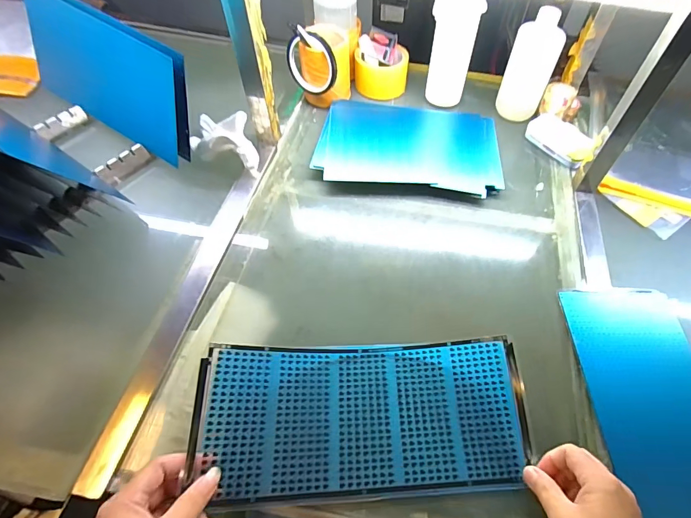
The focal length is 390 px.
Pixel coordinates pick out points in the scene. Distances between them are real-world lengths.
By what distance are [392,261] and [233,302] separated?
20.7 centimetres

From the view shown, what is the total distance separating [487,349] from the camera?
41.0 cm

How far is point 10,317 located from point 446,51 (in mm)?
695

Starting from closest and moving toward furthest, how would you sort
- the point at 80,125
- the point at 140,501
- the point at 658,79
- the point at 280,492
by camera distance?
the point at 140,501 < the point at 280,492 < the point at 658,79 < the point at 80,125

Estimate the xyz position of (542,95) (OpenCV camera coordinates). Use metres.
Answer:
(0.336, -0.279, 0.628)

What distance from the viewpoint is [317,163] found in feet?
1.915

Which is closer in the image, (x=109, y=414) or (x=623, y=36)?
(x=109, y=414)

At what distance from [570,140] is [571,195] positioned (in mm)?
97

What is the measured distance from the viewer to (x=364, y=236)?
0.536 meters

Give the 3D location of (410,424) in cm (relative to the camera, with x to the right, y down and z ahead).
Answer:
(6.9, 17.0, 39.6)

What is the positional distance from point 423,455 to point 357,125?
49.0cm

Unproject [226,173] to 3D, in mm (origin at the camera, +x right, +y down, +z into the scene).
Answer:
(-173, -128, 604)

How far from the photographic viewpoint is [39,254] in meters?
0.493

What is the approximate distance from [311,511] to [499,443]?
0.191 metres

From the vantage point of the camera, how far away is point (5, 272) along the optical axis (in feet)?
1.616

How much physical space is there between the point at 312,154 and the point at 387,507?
0.478 m

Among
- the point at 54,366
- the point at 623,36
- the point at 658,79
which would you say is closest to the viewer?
the point at 658,79

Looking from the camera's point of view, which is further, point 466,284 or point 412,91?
point 412,91

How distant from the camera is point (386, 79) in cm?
69.4

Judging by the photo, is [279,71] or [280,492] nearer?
[280,492]

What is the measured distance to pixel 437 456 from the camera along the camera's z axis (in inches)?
14.88

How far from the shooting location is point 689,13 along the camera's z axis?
0.357 m

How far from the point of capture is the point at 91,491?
38.8cm
